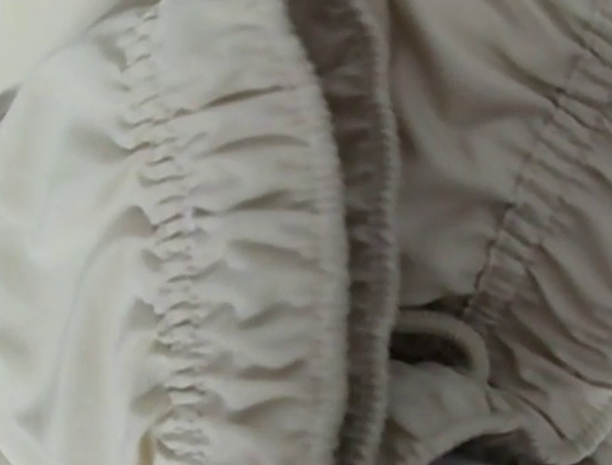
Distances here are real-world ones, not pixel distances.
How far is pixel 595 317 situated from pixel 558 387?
17mm

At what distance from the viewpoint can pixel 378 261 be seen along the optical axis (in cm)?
10.1

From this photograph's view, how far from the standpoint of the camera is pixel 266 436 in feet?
0.305

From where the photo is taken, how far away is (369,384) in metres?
0.093

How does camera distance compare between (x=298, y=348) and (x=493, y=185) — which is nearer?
(x=298, y=348)

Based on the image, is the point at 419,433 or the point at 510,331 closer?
the point at 419,433

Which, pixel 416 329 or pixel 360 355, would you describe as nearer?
pixel 360 355

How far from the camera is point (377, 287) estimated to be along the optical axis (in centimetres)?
9.9

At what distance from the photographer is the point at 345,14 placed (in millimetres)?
111

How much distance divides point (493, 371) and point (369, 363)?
0.124 feet

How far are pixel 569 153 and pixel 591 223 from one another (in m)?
0.015

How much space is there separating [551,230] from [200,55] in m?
0.076

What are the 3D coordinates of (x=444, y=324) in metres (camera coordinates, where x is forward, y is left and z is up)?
(0.117, -0.028, -0.018)

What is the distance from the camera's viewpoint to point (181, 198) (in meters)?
0.109

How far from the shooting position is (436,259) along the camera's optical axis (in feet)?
0.397

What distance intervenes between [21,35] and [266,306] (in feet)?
0.520

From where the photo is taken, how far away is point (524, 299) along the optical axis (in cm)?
11.5

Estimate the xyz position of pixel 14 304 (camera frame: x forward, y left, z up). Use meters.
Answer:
(0.174, 0.096, -0.022)

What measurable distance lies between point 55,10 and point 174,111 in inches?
4.01

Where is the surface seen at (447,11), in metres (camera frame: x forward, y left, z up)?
(0.117, -0.029, 0.047)

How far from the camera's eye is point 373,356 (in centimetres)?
9.4
